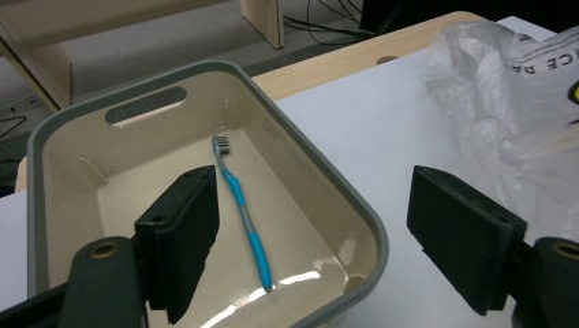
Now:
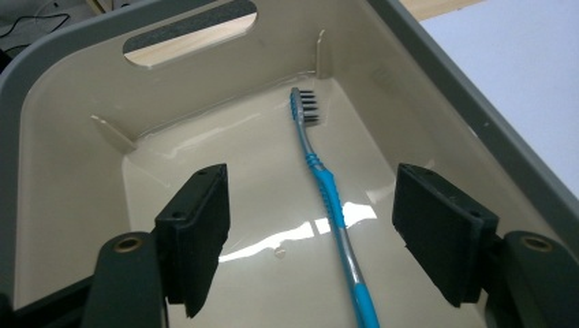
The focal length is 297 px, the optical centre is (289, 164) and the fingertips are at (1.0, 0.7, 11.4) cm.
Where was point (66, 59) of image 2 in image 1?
[70, 122]
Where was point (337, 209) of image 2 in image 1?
[240, 197]
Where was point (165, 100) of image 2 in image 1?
[130, 148]
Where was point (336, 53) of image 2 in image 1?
[238, 114]
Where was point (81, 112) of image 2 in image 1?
[74, 156]
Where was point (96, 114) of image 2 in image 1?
[83, 156]
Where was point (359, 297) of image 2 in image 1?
[252, 238]
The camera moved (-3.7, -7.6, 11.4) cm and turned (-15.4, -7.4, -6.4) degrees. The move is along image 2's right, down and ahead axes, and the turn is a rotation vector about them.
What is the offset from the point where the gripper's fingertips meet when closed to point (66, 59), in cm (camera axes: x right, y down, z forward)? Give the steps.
Same point in image 1: (70, 122)
Lens distortion: small
Without the rotation = (70, 122) rotated by (15.4, 7.4, 6.4) degrees = (119, 20)
Disparity in x = 119 - 66 = 53 px
Pixels from centre = 119 - 289 = -170 px
Depth = (focal length * move right - pixels from centre * move ahead) / disparity = (297 * (-3.7) - (-170) * 11.4) / 53 = (-1098.9 - (-1938)) / 53 = 839.1 / 53 = 15.8 cm
Right of the camera = (x - centre x) * depth / focal length = (66 - 289) * 15.8 / 297 = -11.9 cm
Down from the camera = (y - centre y) * depth / focal length = (59 - 164) * 15.8 / 297 = -5.6 cm
Offset = (right, down, depth) - fingertips = (-11.9, -5.6, 15.8) - (1.0, 0.7, 11.4) = (-12.9, -6.3, 4.4) cm
Is that point where the fingertips would close? no
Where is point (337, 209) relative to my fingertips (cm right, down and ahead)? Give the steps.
Same point in image 1: (240, 197)
Lens distortion: small
Without the rotation = (240, 197) rotated by (15.4, 7.4, 6.4) degrees = (280, 113)
Disparity in y = 113 - 209 = -96 px
Pixels from centre = 113 - 164 = -51 px
Depth = (focal length * move down - pixels from centre * move ahead) / disparity = (297 * (-7.6) - (-51) * 11.4) / (-96) = (-2257.2 - (-581.4)) / (-96) = -1675.8 / (-96) = 17.5 cm
Right of the camera = (x - centre x) * depth / focal length = (337 - 289) * 17.5 / 297 = 2.8 cm
Down from the camera = (y - centre y) * depth / focal length = (209 - 164) * 17.5 / 297 = 2.7 cm
Offset = (right, down, depth) - fingertips = (2.8, 2.7, 17.5) - (1.0, 0.7, 11.4) = (1.8, 2.0, 6.1) cm
Is that point where the fingertips would close? no
